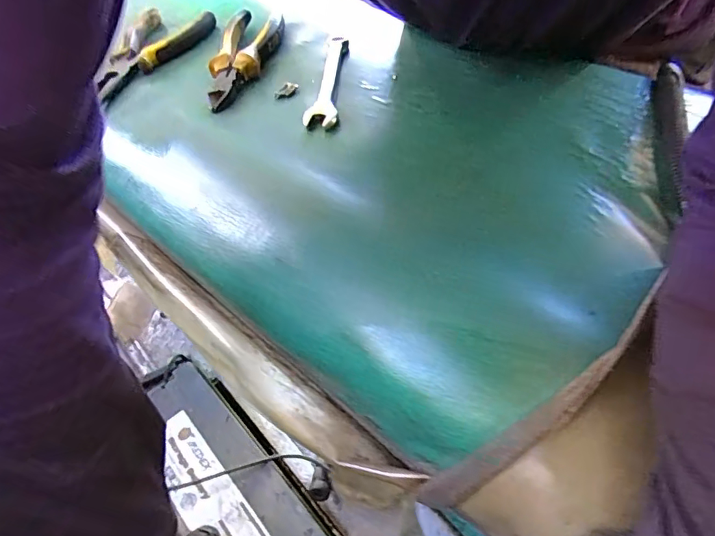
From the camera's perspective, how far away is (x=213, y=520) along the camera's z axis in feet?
1.567

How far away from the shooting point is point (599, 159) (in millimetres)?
317

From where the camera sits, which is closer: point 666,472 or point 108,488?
point 666,472

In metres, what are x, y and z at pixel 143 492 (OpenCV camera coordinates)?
(-0.129, 0.136, 0.311)

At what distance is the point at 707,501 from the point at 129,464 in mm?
289

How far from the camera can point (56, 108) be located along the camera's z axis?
0.710 ft

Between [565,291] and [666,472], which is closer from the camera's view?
[666,472]

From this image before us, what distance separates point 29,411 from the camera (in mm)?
244

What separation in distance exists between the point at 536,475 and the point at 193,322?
25.2 centimetres

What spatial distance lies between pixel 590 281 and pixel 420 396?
0.117m

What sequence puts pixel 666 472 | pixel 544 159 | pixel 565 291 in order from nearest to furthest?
1. pixel 666 472
2. pixel 565 291
3. pixel 544 159

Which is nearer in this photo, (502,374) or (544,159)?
(502,374)

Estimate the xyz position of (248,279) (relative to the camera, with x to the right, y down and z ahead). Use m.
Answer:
(-0.068, 0.007, 0.320)

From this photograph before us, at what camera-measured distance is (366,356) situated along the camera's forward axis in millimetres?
264

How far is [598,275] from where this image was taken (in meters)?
0.272

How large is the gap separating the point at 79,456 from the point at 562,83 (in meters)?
0.403

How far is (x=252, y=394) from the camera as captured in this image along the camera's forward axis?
0.331m

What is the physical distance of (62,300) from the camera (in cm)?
25.4

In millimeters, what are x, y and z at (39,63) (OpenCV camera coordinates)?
(-123, -80, 202)

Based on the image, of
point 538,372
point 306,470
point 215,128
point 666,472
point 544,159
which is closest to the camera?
point 666,472

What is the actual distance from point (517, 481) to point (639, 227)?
0.168 metres

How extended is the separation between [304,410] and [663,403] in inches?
7.80

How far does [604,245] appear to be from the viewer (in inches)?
11.19
